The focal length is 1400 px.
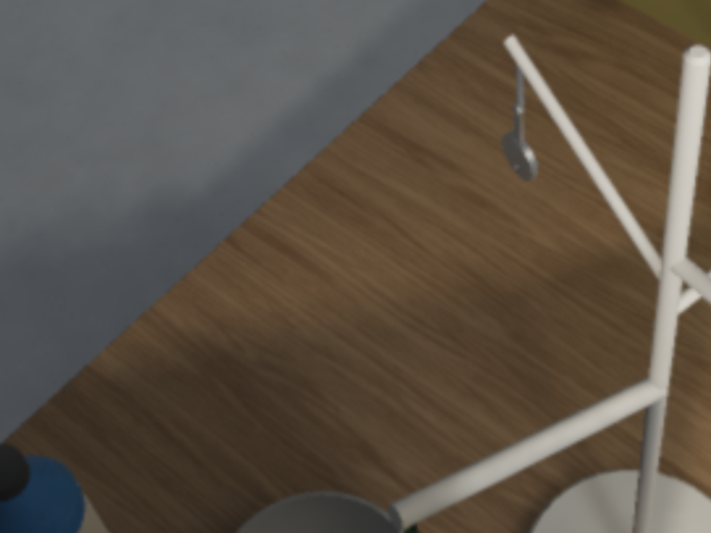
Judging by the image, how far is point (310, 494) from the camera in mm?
925

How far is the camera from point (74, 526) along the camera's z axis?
2.799 ft

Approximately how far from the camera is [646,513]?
803 millimetres

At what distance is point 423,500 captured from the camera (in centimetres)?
62.6

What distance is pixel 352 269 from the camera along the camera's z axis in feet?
3.48

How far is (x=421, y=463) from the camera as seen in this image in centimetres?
96.5

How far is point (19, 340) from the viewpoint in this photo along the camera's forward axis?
75.38 inches

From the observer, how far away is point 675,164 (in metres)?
0.54

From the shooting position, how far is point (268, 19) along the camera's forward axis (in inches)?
86.71
